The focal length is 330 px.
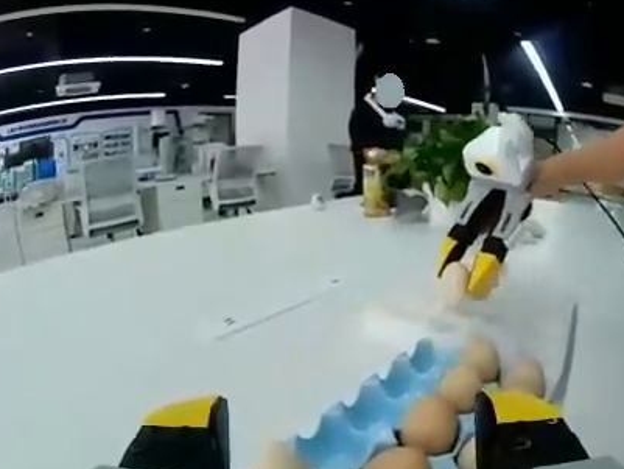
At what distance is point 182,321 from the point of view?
0.429 meters

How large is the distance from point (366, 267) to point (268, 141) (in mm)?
2865

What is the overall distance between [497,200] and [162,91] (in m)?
5.899

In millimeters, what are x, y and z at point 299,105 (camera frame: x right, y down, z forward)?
(-139, -1254, 3047)

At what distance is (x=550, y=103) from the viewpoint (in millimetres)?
3390

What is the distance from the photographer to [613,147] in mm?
255

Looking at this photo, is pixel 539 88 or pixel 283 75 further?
pixel 539 88

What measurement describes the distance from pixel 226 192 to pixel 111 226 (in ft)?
3.562

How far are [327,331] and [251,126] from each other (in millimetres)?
3346

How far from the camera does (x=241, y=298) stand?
50.2cm

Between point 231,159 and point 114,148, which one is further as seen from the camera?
point 114,148

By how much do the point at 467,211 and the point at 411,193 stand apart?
0.677m

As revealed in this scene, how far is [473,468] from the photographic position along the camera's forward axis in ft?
0.497

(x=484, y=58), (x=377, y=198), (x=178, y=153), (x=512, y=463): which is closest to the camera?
(x=512, y=463)

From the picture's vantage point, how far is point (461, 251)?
37.0 cm

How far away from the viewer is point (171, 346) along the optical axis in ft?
1.200

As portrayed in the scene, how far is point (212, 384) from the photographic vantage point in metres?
0.303

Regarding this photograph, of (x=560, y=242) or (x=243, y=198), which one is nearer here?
(x=560, y=242)

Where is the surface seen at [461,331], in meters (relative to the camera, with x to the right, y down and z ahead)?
(0.166, 0.109, 0.332)

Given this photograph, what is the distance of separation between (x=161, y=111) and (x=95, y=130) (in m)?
1.240

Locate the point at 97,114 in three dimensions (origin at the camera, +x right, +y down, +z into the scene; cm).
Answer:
(-375.5, -205.3, 454.8)

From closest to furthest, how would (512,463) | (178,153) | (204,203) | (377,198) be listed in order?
(512,463) < (377,198) < (204,203) < (178,153)

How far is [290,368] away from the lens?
13.02 inches
